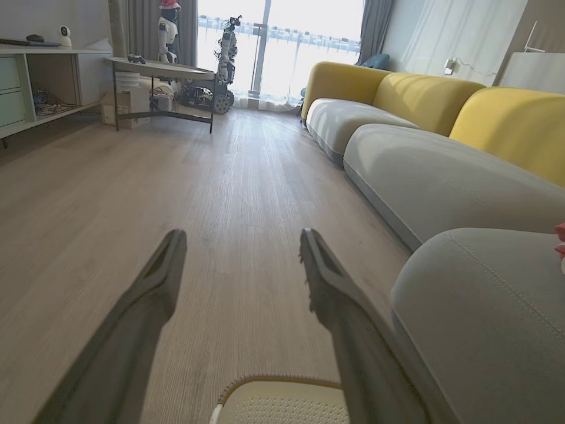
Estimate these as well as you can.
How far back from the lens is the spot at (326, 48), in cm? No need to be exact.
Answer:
Maybe 365 centimeters.
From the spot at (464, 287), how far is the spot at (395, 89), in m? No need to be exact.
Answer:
2.33 meters
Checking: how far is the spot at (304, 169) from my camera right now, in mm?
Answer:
Estimated at 1854 millimeters.
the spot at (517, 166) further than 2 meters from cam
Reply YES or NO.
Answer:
NO.
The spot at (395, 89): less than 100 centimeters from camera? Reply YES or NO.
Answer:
NO.
